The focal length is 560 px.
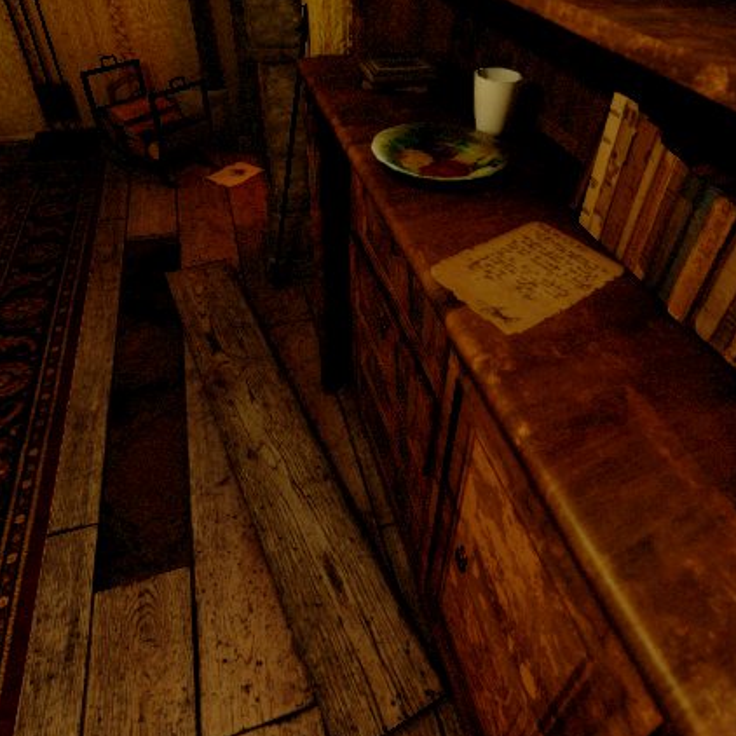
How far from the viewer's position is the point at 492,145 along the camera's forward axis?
118 cm

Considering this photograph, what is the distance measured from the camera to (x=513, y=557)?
0.85m

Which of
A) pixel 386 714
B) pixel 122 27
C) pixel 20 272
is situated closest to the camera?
pixel 386 714

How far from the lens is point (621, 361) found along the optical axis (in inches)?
29.7

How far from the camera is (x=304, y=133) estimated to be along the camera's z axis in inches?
81.8

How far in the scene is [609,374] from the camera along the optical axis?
74 centimetres

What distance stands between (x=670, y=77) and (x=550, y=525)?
20.4 inches

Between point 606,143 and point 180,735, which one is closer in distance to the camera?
point 606,143

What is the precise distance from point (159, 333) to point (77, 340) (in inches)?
10.8

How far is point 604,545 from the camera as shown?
0.57 meters

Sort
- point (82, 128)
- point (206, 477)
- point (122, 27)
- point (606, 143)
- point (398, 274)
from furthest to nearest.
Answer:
point (82, 128), point (122, 27), point (206, 477), point (398, 274), point (606, 143)

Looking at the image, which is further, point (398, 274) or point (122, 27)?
point (122, 27)

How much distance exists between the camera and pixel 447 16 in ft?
5.34

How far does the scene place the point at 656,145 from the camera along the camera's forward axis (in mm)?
780

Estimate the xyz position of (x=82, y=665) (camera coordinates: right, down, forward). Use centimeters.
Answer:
(-64, 66, 143)

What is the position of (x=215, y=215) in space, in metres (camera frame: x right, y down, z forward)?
(-0.76, -0.78, 2.82)

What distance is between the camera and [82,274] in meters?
2.45

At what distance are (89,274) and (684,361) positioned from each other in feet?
7.78

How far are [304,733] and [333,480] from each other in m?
0.59

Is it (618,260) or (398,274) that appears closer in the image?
(618,260)

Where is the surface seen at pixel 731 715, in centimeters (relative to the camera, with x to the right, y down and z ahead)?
(30, 28, 47)

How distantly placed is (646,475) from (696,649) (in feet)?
0.59

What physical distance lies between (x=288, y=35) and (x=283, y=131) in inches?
13.7
